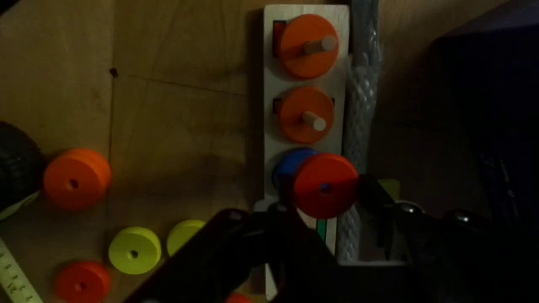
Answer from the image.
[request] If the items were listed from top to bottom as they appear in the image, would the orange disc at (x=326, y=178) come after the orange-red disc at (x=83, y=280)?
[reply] no
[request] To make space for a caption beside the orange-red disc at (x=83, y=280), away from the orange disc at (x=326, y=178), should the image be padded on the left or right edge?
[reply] left
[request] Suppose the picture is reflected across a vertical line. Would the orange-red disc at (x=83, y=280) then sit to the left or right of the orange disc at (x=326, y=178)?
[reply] right
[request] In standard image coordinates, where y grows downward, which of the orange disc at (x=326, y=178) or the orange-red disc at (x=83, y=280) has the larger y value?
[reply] the orange-red disc
